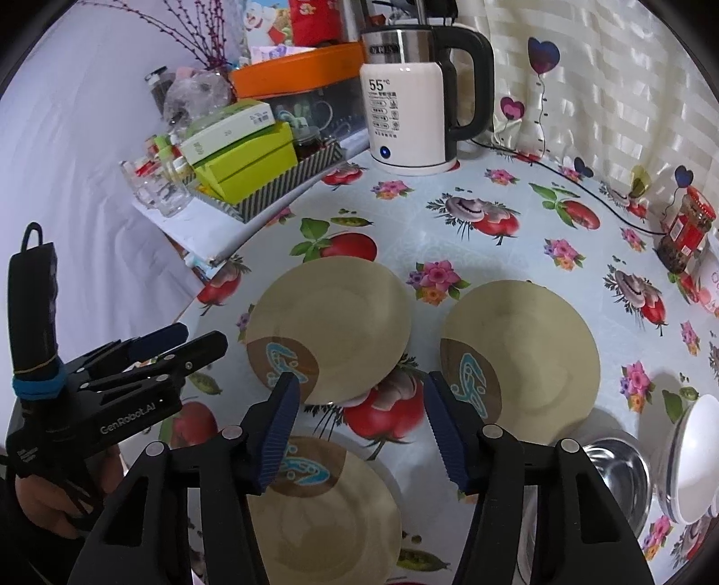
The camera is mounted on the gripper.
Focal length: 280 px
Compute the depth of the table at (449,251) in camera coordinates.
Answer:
Around 282 millimeters.
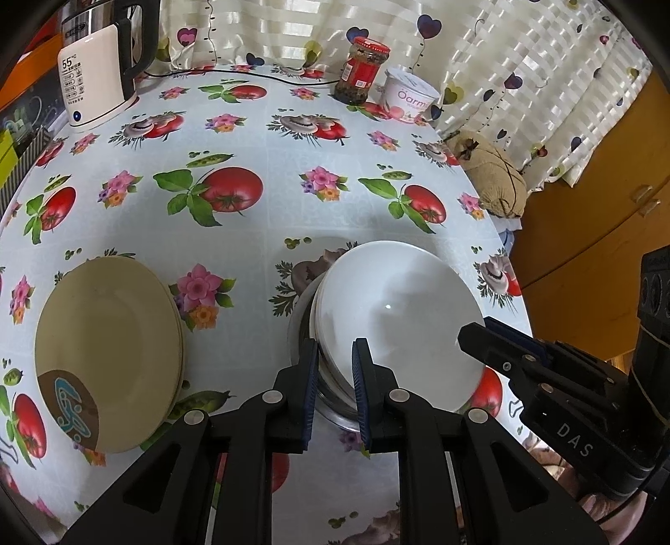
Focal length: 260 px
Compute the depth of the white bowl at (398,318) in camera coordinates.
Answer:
Around 175 millimeters.
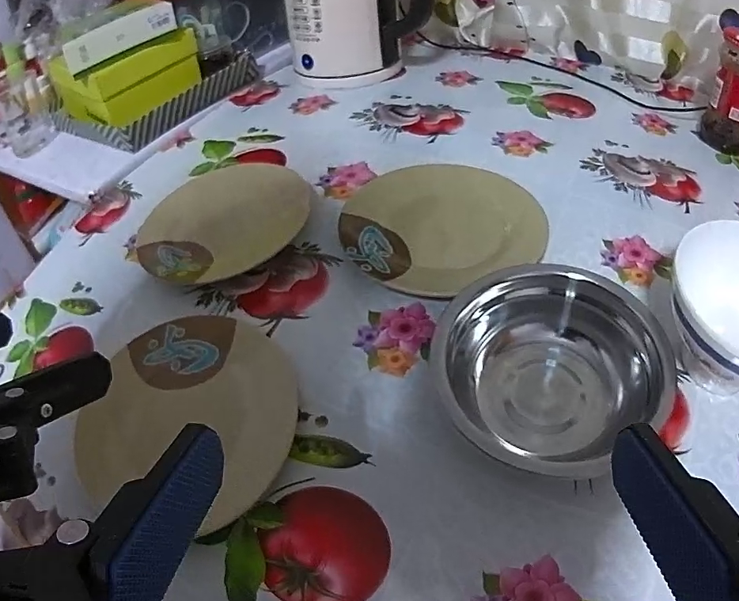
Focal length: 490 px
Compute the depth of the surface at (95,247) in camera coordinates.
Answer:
Around 402 millimeters.
